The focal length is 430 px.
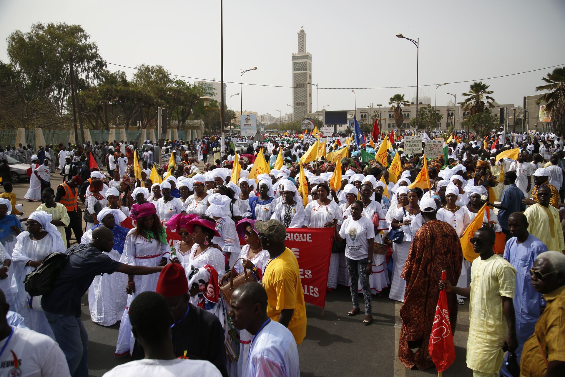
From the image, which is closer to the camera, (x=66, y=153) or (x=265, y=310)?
(x=265, y=310)

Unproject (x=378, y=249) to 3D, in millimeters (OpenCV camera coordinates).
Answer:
(1584, 1005, 7129)

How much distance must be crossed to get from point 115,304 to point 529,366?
5.37 meters

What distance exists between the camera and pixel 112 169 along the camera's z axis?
75.2 ft

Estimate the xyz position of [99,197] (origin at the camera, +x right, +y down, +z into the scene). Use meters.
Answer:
(-3.81, 0.19, 8.95)

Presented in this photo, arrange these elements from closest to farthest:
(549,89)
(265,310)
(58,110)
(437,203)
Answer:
(265,310) → (437,203) → (549,89) → (58,110)

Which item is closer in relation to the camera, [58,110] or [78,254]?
[78,254]

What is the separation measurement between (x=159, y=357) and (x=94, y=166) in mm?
12061

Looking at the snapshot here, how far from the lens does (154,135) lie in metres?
50.5

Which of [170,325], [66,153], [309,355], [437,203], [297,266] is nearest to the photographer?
[170,325]

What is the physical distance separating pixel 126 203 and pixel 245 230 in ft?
16.3

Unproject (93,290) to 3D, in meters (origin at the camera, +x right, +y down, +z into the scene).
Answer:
(-2.83, 1.53, 6.47)

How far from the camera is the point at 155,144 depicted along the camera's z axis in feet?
133

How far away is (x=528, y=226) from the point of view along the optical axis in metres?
4.82

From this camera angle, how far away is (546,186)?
6012mm

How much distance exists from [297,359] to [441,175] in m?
9.78

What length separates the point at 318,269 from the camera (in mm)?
6121

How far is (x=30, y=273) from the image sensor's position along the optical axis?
3.85 meters

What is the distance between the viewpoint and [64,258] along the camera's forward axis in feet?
12.9

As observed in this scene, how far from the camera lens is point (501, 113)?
27.1 m

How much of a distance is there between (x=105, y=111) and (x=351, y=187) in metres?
45.0

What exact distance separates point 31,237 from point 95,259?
187cm
